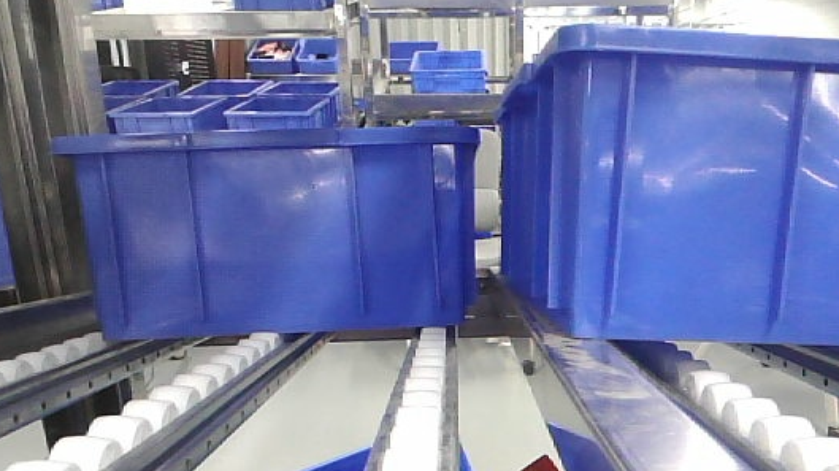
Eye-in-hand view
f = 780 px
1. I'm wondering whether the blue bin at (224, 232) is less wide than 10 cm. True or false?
False
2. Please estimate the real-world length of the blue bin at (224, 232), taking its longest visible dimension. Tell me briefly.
Around 31.8 cm, longest side.
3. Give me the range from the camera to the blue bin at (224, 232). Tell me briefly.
The depth is 65.4 cm.
